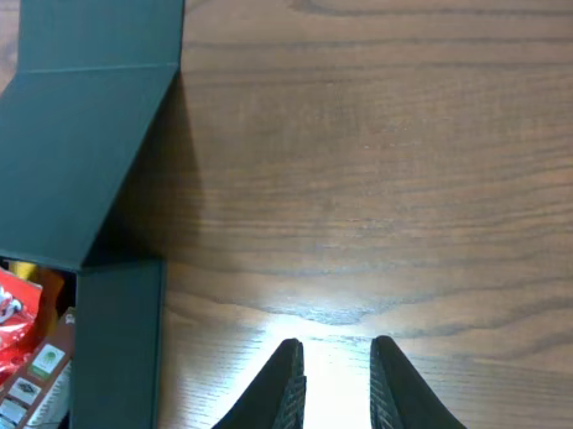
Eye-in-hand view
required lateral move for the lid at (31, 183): left
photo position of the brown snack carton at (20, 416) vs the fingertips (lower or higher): lower
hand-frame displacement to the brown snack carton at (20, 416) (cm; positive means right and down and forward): (-21, 16, 11)
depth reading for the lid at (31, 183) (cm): 32
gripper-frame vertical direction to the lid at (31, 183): down
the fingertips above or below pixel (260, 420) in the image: above
